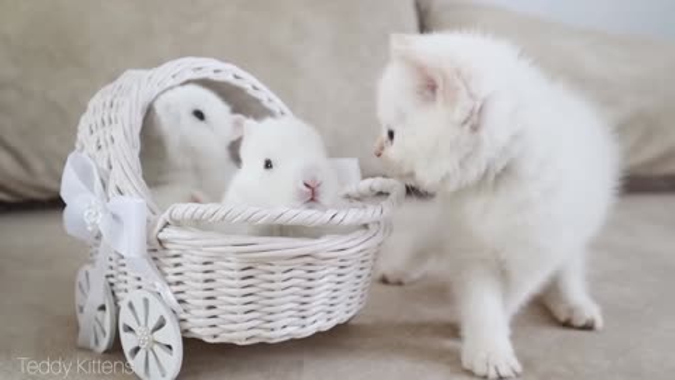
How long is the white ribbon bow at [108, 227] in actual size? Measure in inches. 4.2 inches
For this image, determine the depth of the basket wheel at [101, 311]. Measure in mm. 686 millimetres
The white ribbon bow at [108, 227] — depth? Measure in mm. 647 millimetres
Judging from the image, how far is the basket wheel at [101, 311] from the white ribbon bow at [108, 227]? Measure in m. 0.066 metres
